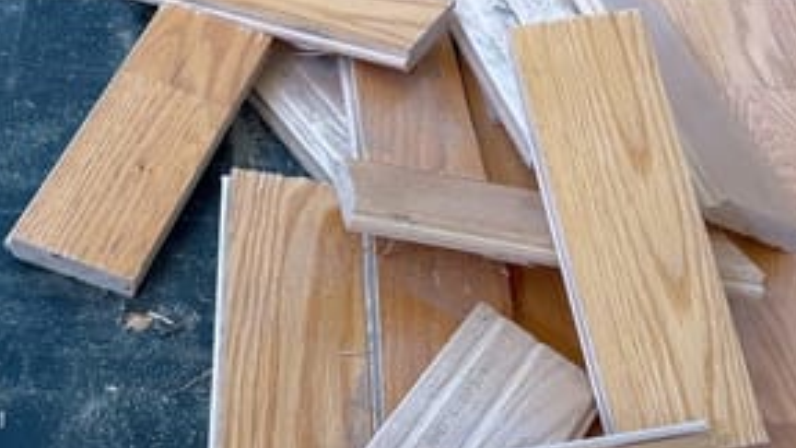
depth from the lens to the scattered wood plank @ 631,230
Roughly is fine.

about 726 mm

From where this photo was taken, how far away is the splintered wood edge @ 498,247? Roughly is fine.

about 738 mm

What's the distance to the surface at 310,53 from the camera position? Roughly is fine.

about 878 mm

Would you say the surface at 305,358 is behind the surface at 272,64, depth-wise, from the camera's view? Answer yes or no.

no

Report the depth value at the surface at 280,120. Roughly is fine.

about 844 mm

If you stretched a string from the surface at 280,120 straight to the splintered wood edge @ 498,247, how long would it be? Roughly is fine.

about 169 mm

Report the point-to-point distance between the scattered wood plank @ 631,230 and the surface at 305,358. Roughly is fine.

about 177 mm

